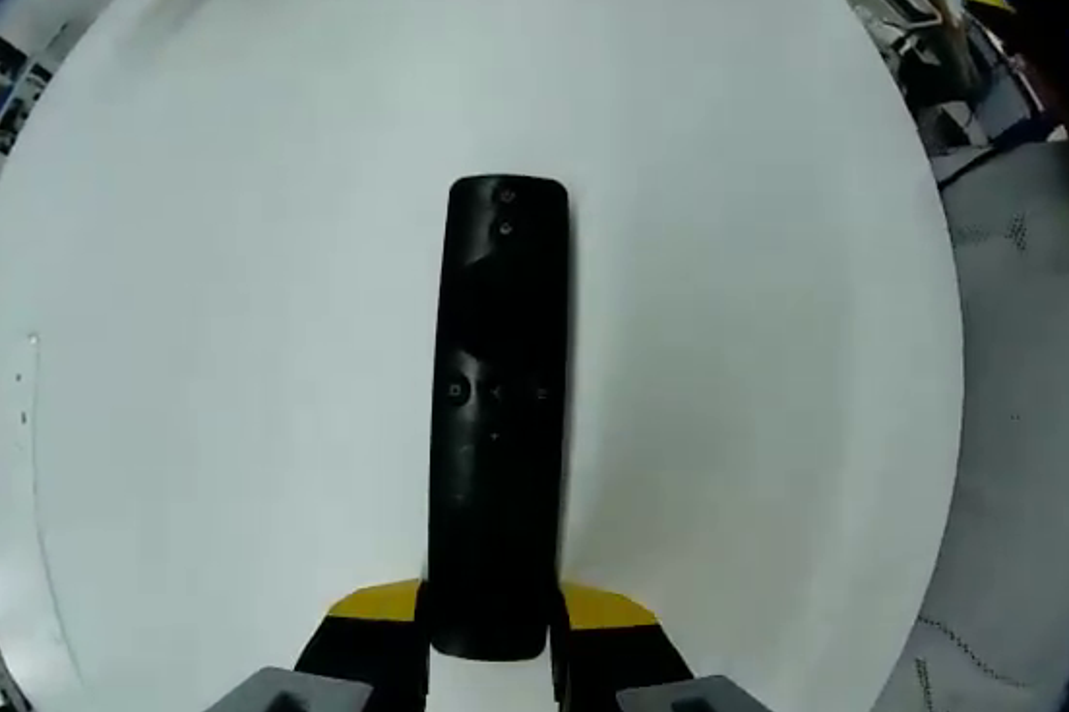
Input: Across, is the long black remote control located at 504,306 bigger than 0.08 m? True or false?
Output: false
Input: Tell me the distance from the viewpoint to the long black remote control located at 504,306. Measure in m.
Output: 0.111
